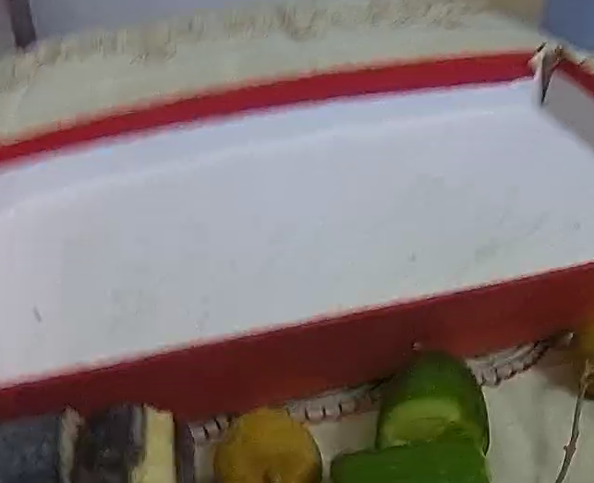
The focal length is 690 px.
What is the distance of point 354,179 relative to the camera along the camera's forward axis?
1.052 feet

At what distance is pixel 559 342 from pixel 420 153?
144 mm

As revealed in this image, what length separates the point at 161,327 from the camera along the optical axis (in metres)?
0.244

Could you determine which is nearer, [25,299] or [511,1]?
[25,299]

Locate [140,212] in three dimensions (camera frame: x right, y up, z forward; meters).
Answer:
(-0.072, 0.014, 0.313)

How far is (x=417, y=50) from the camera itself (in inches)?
19.38

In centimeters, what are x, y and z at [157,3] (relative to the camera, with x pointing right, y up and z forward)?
(-27.0, 45.5, 124.6)

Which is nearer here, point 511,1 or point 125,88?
point 125,88

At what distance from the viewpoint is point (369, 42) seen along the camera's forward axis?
0.512 metres

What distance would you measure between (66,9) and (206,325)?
1215 mm

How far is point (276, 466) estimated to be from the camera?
16.7cm

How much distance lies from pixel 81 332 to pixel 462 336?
136 millimetres

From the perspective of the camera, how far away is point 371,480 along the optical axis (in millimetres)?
146

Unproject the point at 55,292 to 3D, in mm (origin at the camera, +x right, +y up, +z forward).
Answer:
(-98, -18, 269)

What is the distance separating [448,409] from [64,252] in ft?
0.628

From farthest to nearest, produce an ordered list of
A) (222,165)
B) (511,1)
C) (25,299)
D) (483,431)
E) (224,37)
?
(511,1), (224,37), (222,165), (25,299), (483,431)

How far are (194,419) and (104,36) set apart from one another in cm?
47.6

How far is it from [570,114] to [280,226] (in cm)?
18.0

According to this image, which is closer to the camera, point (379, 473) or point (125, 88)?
point (379, 473)

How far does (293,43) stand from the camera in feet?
1.705

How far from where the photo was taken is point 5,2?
1.120 metres

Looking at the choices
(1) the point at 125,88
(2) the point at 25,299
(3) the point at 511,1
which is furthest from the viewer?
(3) the point at 511,1

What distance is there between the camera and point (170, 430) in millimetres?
173
